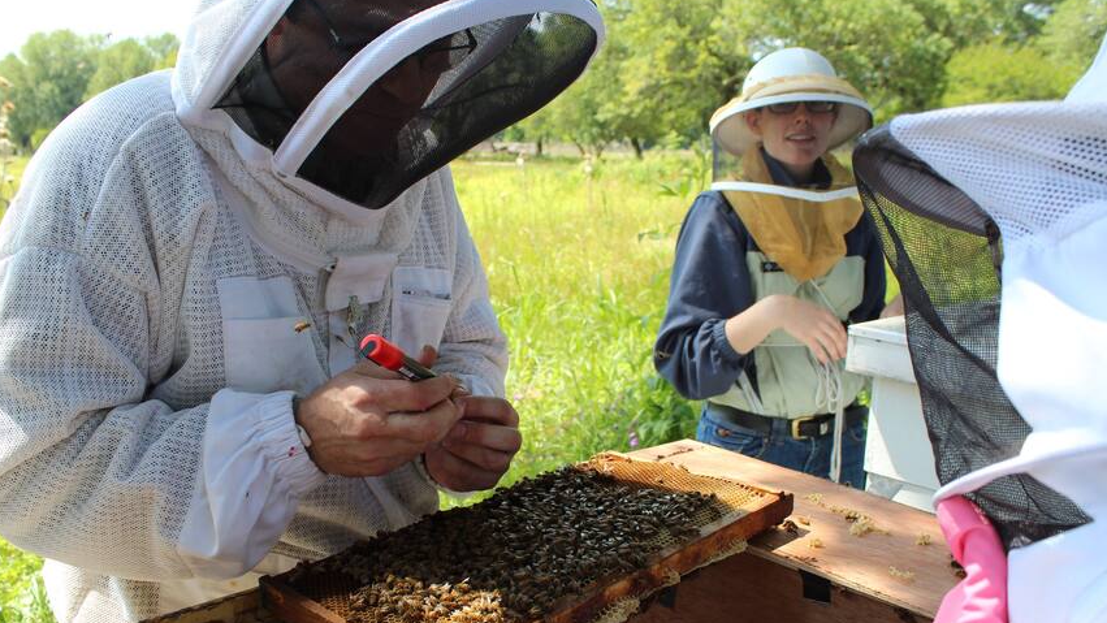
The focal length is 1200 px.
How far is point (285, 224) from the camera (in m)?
1.444
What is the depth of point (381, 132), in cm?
143.4
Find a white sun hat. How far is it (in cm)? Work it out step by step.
Position in the image: (790, 89)
Endpoints: (712, 116), (857, 90)
Span in pixels = √((857 − 712)² + (116 − 90)²) = 147 px
Physical span ≈ 30.9 cm
Depth = focal length × physical span ÷ span in pixels = 1200 × 30.9 ÷ 147 = 252.2 cm
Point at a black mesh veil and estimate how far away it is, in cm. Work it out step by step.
Position in the image: (956, 333)
Endpoints: (886, 126), (1026, 544)
Span in pixels = √((1026 − 886)² + (544 − 126)²) = 441 px
Physical span ≈ 43.3 cm
Depth = focal length × physical span ÷ span in pixels = 1200 × 43.3 ÷ 441 = 117.8 cm
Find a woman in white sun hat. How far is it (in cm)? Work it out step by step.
Position in the image: (775, 275)
Endpoints: (768, 458), (787, 48)
Span in pixels = √((787 − 768)² + (458 − 48)²) = 410 px
Physical span ≈ 85.4 cm
Depth = focal length × physical span ÷ span in pixels = 1200 × 85.4 ÷ 410 = 250.0 cm
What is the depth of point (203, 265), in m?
1.404
